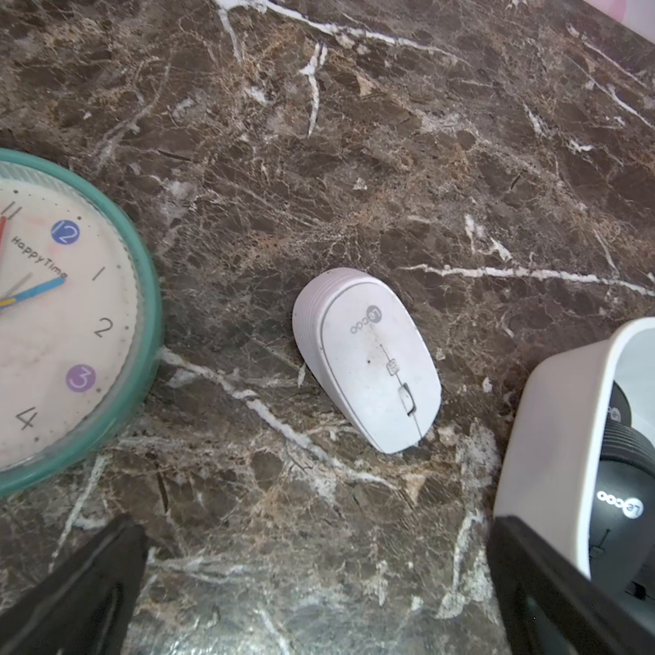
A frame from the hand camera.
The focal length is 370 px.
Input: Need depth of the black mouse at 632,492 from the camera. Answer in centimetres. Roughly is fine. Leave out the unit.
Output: 17
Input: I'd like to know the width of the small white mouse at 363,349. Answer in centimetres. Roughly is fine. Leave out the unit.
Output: 6
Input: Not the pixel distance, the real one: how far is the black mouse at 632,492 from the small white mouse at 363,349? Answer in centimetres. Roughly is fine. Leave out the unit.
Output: 14
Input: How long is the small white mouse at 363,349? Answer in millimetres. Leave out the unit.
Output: 98
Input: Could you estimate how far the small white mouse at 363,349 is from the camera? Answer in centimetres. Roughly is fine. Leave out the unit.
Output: 18
